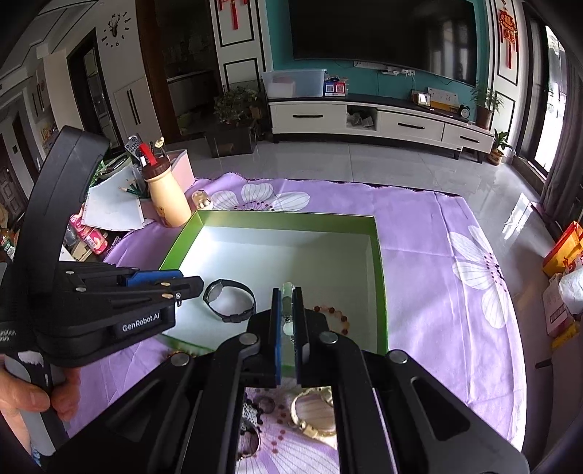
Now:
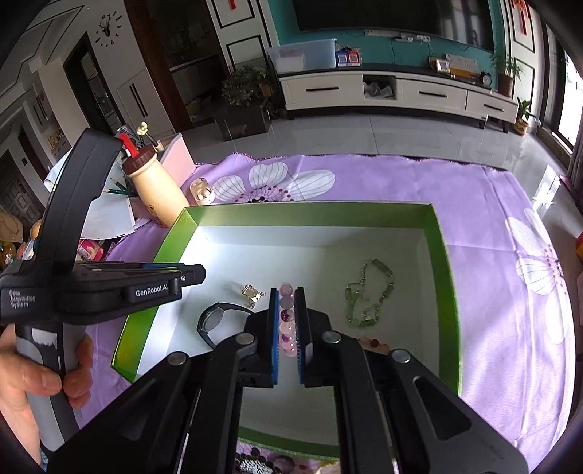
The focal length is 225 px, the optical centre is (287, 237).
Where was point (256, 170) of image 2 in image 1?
[247, 188]
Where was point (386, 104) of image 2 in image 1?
[365, 134]
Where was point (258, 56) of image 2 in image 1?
[252, 78]
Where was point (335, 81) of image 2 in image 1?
[320, 110]
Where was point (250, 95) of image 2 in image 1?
[240, 115]
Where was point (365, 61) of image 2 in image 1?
[350, 91]
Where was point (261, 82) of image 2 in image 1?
[251, 105]
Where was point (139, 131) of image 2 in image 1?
[156, 144]
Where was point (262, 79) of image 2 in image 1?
[253, 101]
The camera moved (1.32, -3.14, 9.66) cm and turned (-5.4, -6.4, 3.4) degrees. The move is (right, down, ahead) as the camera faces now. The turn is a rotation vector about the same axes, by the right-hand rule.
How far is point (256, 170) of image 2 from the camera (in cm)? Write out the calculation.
In image 1: (247, 188)
Lens distortion: small
Without the rotation = (247, 188) rotated by (5.4, 6.4, -3.4) degrees = (268, 168)
Shift in x = 268 - 256 = 12 px
Pixels from centre = 268 - 287 = -19 px
Depth = (focal length · move right - pixels from centre · move ahead) / shift = (225 · 1.32 - (-19) · 9.66) / 12 = (297 - (-183.54)) / 12 = 480.54 / 12 = 40.0 cm
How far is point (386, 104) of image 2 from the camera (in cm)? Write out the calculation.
In image 1: (365, 134)
Lens distortion: too large to triangulate
Depth by eye ≈ 132.0 cm
